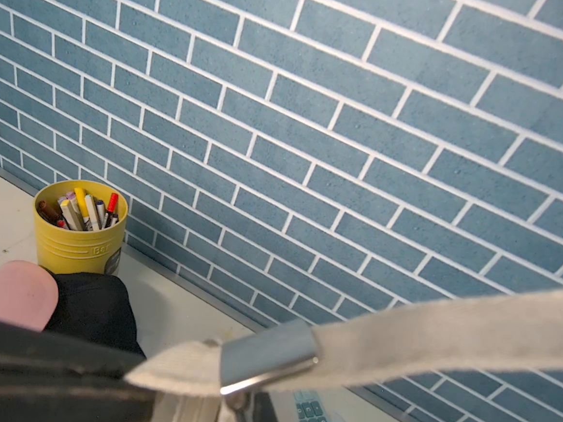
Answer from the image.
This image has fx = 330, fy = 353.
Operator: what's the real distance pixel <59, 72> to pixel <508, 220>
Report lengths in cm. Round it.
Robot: Approximately 70 centimeters.
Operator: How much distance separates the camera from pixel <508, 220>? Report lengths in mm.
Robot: Approximately 434 millimeters.
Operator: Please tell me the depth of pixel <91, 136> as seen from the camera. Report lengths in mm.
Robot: Approximately 552 millimeters.
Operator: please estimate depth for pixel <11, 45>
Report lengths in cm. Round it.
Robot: Approximately 53 centimeters.
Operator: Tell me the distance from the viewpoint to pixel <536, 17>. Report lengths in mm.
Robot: Approximately 363 millimeters.
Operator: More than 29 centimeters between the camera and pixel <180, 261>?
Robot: Yes.
